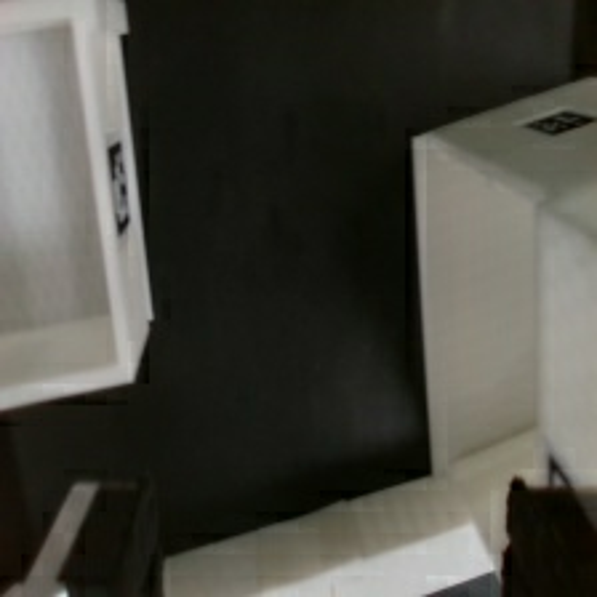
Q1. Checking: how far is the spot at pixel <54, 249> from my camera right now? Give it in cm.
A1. 19.8 cm

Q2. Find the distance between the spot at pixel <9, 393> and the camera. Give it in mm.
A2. 165 mm

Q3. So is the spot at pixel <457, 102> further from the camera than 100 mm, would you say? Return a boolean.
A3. true

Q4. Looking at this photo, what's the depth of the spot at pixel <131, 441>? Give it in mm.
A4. 221 mm

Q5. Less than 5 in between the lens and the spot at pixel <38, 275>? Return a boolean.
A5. false

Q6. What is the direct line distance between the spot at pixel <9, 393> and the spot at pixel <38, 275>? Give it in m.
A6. 0.045 m

